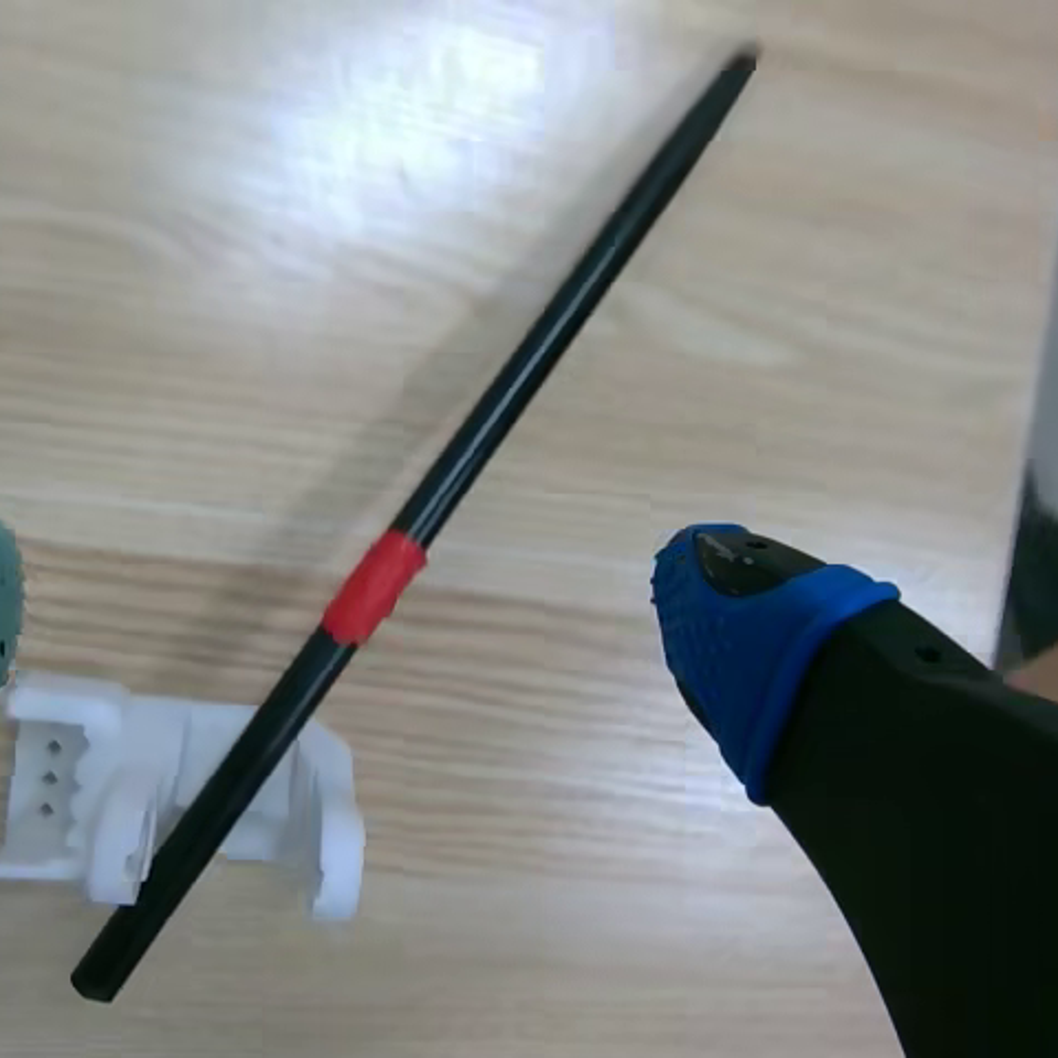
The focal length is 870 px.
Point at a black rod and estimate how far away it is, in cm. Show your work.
Pixel: (366, 600)
Edges: (86, 998), (753, 47)
Size in pixels = √((753 − 86)² + (998 − 47)²) = 1162 px
True size ≈ 31.2 cm
Distance from the camera = focal length × true size ÷ size in pixels = 870 × 31.2 ÷ 1162 = 23.4 cm
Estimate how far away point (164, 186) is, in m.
0.23
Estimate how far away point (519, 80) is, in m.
0.24
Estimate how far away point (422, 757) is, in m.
0.25
